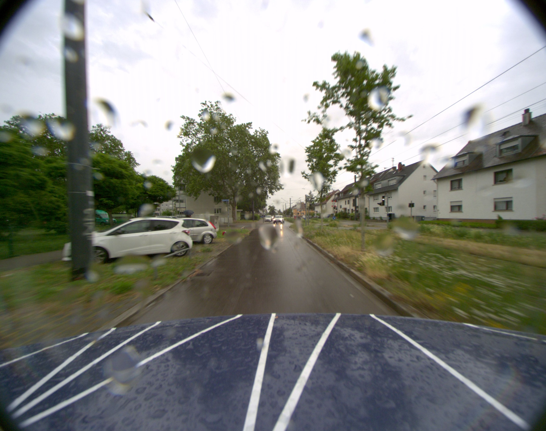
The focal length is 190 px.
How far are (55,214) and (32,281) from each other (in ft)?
30.8

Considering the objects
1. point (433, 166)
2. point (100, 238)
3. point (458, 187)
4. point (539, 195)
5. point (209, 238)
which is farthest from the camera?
point (433, 166)

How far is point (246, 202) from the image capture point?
185ft

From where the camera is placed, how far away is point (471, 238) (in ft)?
34.9

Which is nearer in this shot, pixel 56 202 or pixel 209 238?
pixel 209 238

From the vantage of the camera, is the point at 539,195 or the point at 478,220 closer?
the point at 539,195

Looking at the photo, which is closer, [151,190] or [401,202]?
[151,190]

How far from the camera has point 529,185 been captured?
17.3 m

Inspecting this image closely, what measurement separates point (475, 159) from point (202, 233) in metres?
31.6

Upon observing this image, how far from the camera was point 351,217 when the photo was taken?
160 ft

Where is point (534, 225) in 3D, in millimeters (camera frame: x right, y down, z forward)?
(19837, 575, 14619)

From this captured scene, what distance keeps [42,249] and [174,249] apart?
5777mm

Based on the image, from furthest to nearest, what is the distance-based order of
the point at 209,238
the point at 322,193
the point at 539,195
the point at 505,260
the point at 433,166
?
1. the point at 433,166
2. the point at 539,195
3. the point at 322,193
4. the point at 209,238
5. the point at 505,260

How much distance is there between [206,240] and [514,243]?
14.9 meters

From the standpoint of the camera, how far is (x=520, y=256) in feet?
23.5

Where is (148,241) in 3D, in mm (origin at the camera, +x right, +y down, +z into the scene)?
(-4360, 836, 6639)

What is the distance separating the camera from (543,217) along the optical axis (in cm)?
1640

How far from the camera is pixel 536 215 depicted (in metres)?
16.9

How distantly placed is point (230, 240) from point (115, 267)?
22.9 feet

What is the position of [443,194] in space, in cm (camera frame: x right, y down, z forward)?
(2301, -310, 2611)

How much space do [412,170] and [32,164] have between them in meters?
45.6

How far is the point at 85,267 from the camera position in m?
4.36

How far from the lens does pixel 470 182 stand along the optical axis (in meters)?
22.5
